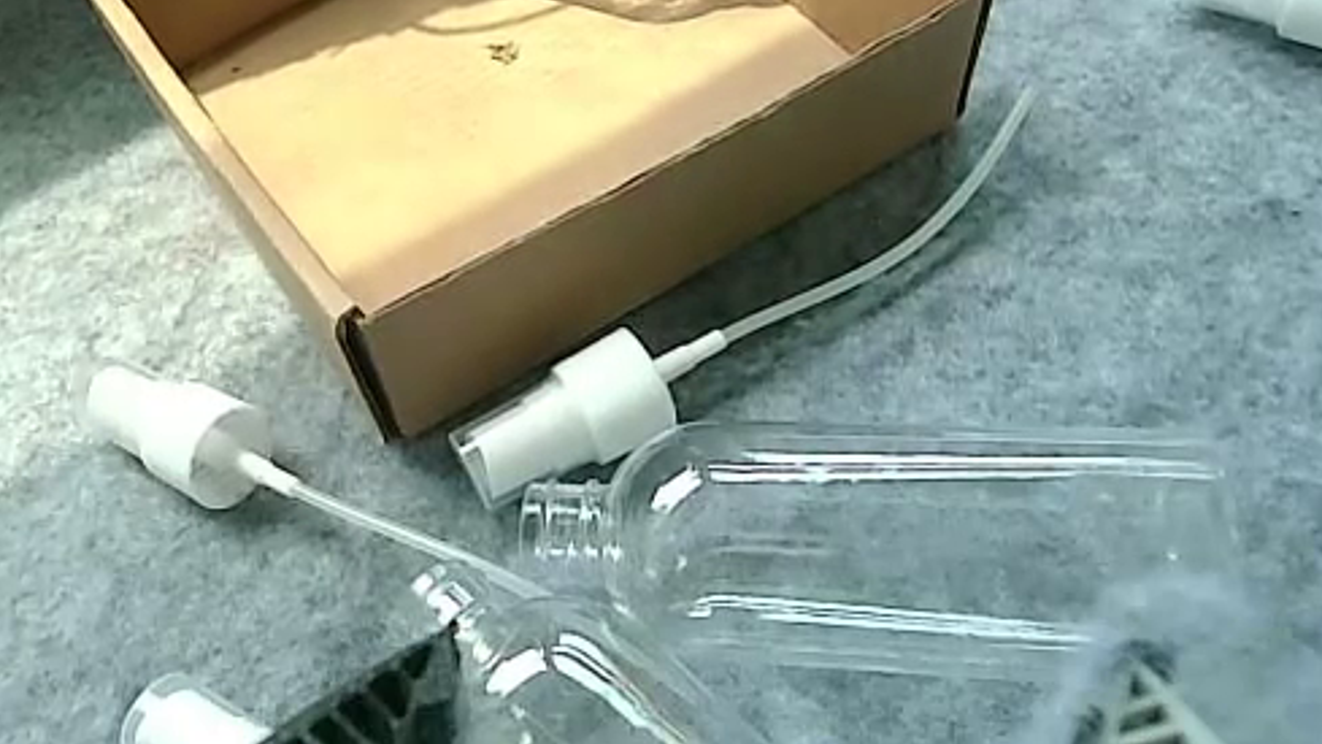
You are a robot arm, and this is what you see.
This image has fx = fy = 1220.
[request] From the bottle at <812, 547>, how far is the cardboard box at <471, 163> in inches? Return JSON.
[reply] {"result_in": 5.1}
[request] Depth estimate for the cardboard box at <471, 163>, please. I need it in inches. Return JSON.
[reply] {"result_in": 11.7}
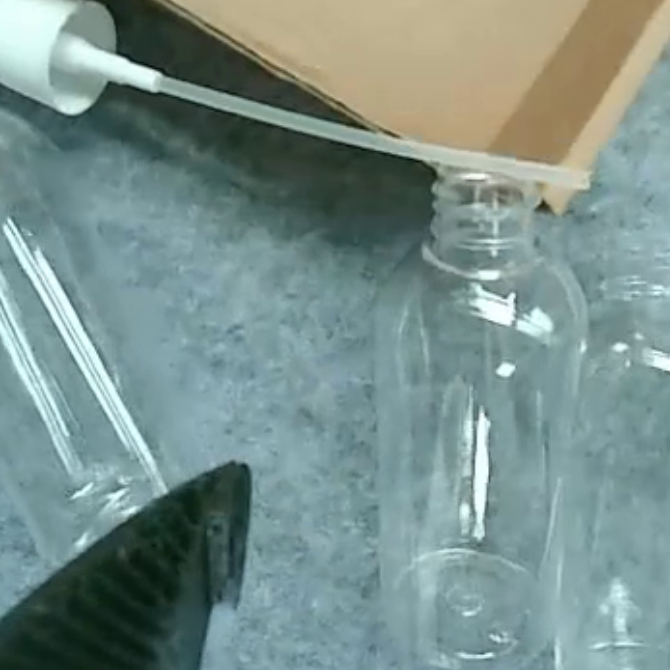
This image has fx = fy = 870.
[request] From the cardboard box at <489, 8>, how far is the bottle at <481, 319> in inches? Return JSON.
[reply] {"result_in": 2.9}
[request] Depth estimate for the bottle at <481, 319>, please. I need it in inches. Return JSON.
[reply] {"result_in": 8.5}
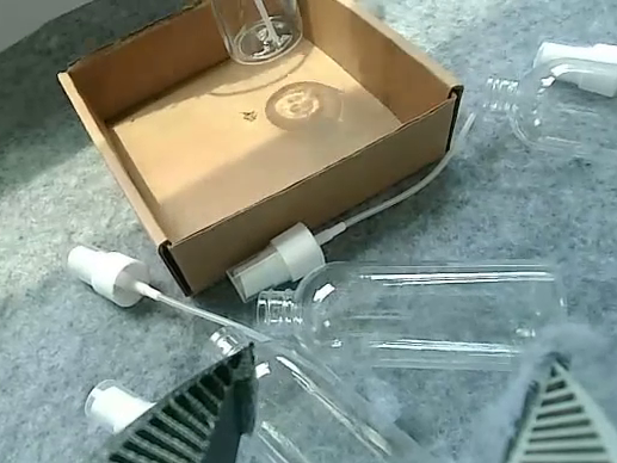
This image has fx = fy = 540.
[request] From the bottle at <457, 316>, how far is the cardboard box at <224, 152> in inches? Return JSON.
[reply] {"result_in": 6.1}
[request] Depth estimate for the bottle at <457, 316>, please. I need it in inches. Return JSON.
[reply] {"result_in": 9.0}
